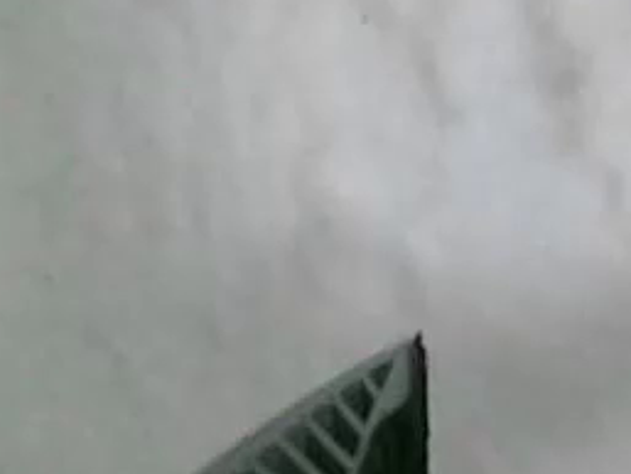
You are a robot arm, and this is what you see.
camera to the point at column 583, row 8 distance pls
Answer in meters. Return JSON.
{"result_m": 0.132}
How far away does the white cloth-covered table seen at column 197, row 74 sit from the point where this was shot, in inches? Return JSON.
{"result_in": 6.0}
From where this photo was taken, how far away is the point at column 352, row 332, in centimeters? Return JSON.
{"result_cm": 14.7}
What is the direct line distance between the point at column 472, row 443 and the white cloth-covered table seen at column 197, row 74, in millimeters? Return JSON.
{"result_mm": 61}
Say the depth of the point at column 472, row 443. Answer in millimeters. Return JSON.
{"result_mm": 143}
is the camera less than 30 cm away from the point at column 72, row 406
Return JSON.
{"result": true}
